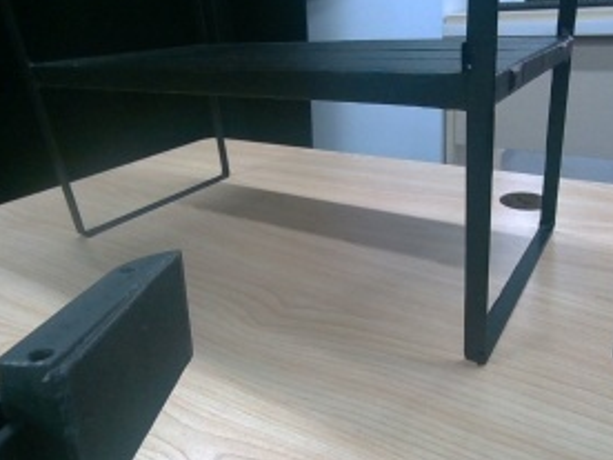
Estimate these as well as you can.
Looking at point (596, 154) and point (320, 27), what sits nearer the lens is point (596, 154).
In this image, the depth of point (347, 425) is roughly 24.5 cm.
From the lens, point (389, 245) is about 42.1 cm away.
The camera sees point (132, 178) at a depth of 66.7 cm.
